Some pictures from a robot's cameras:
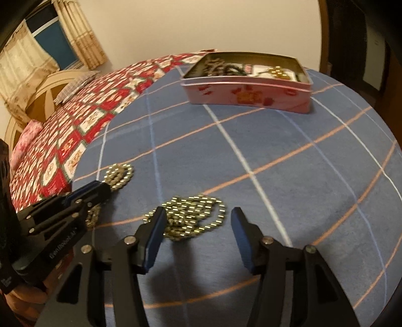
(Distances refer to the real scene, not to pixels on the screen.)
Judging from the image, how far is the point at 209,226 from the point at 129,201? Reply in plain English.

The vector from the point at 209,226 to the point at 129,201 has a length of 3.7 inches.

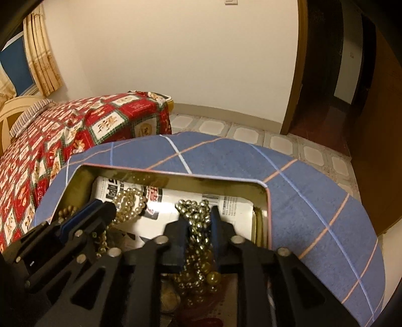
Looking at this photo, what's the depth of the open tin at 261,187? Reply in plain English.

The camera sees the open tin at 261,187 at a depth of 4.4 inches.

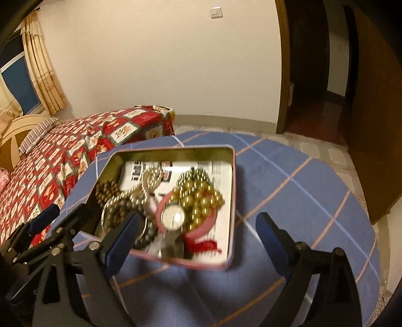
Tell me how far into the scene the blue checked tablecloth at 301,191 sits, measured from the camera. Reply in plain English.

The range from the camera to the blue checked tablecloth at 301,191 is 6.8 inches.

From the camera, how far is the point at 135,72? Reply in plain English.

The distance from the camera to the point at 135,72 comes out to 47.6 inches.

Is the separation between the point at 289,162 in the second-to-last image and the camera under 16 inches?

yes

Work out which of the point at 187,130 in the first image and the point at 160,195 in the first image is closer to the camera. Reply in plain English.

Looking at the point at 187,130 in the first image and the point at 160,195 in the first image, the camera sits closer to the point at 160,195 in the first image.

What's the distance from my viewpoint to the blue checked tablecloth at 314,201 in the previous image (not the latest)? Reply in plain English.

Looking through the camera, the blue checked tablecloth at 314,201 in the previous image (not the latest) is about 5.2 inches away.

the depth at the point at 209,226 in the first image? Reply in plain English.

The point at 209,226 in the first image has a depth from the camera of 4.8 inches.

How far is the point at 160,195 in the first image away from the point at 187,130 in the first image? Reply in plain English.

The distance from the point at 160,195 in the first image to the point at 187,130 in the first image is 3.7 inches.

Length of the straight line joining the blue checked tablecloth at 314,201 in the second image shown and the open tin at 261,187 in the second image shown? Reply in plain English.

The actual distance between the blue checked tablecloth at 314,201 in the second image shown and the open tin at 261,187 in the second image shown is close to 3.3 inches.

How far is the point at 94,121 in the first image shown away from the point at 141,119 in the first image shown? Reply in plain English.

distance from the point at 94,121 in the first image shown to the point at 141,119 in the first image shown is roughly 7.6 inches

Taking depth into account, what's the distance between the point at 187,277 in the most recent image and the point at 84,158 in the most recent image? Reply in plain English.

Going straight from the point at 187,277 in the most recent image to the point at 84,158 in the most recent image covers 14.8 inches.

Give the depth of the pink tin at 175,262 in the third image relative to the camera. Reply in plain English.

From the lens, the pink tin at 175,262 in the third image is about 4.4 inches away.

